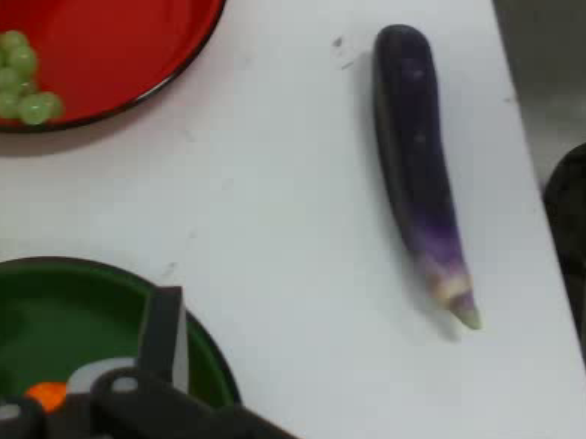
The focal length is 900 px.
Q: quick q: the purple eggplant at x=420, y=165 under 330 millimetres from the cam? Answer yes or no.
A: No
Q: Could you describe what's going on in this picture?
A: A white table is seen from above, with a dark purple eggplant lying on the right and parts of a red dish and a green dish on the left. Green grapes rest in the red dish, and something orange is visible in the green one. Dark gripper parts reach in at the bottom left.
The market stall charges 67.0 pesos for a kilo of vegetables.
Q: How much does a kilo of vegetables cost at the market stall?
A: A kilo of vegetables costs 67.0 pesos.
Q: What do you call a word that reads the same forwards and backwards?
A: It is called a palindrome.
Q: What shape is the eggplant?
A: It is long and slender with a slight curve, narrowing to a point at one end.
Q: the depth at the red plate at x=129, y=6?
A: Approx. 603 millimetres
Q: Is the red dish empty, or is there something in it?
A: It isn't empty, as there is a bunch of green grapes at its edge.
